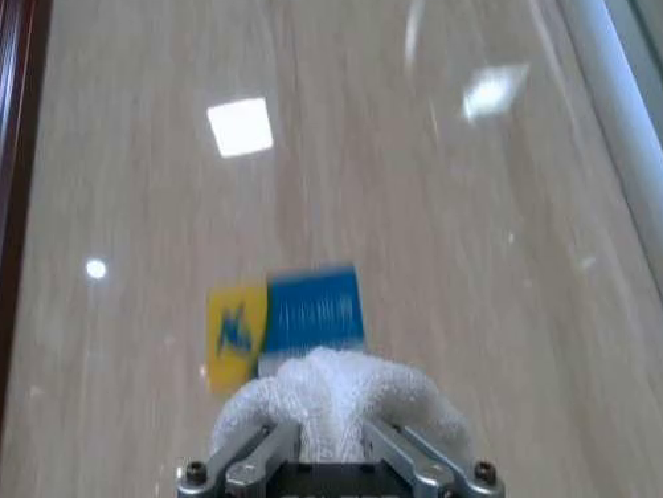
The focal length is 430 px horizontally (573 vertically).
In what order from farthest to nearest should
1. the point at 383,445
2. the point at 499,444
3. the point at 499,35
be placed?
the point at 499,35
the point at 499,444
the point at 383,445

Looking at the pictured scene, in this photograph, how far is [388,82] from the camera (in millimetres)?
388

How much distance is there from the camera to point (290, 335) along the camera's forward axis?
31.2 centimetres

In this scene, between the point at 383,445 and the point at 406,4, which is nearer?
the point at 383,445

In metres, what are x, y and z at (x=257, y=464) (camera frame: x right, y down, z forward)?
(-0.022, 0.049, 0.127)

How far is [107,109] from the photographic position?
0.39m

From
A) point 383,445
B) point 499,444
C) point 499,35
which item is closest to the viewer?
point 383,445

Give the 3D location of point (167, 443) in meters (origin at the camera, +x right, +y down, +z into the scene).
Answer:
(-0.114, 0.101, 0.289)

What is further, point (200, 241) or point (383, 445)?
point (200, 241)

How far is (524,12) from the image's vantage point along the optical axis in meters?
0.41

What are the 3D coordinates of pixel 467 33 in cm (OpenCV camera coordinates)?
(12.2, -14.5, 40.3)

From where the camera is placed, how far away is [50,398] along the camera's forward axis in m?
0.30

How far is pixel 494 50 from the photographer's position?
396mm

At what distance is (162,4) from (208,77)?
0.09 m

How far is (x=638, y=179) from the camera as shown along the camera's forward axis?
1.138 feet

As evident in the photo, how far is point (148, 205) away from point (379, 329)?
204 mm

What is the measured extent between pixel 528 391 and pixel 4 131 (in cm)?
44.7

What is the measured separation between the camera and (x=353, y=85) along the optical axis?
0.39 meters

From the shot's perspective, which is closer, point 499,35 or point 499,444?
point 499,444

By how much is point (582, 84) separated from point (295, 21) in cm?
25.3

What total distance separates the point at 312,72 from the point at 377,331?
0.624 feet

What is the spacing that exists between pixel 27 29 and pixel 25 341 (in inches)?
9.31

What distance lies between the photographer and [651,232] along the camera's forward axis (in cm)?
33.2
